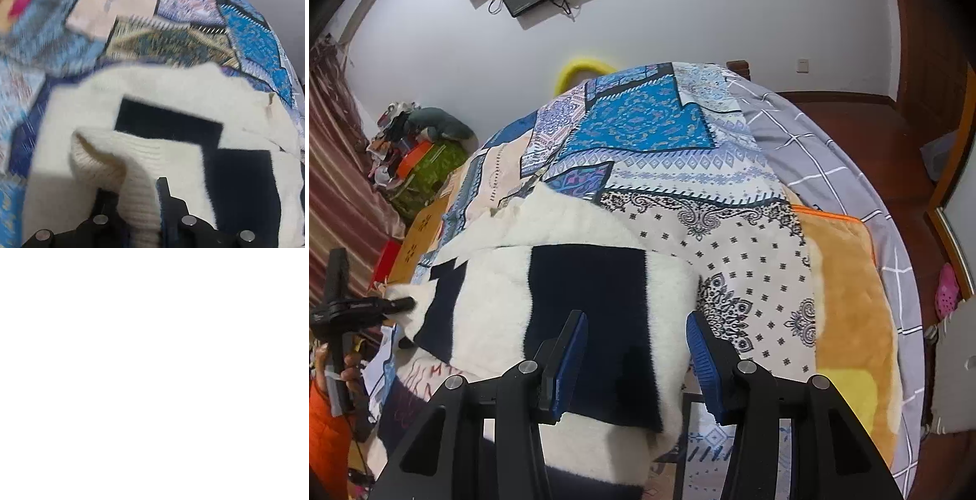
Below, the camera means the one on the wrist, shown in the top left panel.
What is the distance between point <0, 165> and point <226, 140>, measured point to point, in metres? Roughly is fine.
I'd say 0.24 m.
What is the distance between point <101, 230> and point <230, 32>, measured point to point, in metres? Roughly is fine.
I'd say 0.44 m.
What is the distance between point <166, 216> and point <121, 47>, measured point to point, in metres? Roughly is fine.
I'd say 0.30 m.
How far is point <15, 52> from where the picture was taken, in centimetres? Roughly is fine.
Roughly 20 cm.
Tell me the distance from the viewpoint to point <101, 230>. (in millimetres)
Maybe 71 mm.
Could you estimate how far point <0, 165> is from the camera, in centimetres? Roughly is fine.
Close to 15 cm.
